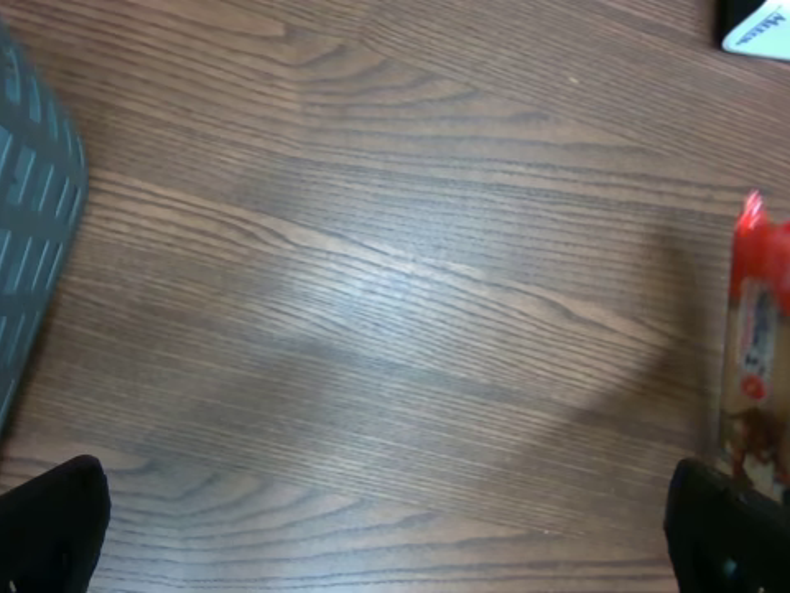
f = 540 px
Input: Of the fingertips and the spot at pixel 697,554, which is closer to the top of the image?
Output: the fingertips
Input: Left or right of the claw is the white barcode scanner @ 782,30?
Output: right
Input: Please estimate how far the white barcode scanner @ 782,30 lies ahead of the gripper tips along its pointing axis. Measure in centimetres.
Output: 34.2 cm
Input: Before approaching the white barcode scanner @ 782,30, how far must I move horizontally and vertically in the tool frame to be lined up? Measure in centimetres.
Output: right 27.9 cm, up 7.7 cm
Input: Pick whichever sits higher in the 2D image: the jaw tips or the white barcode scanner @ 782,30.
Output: the white barcode scanner @ 782,30
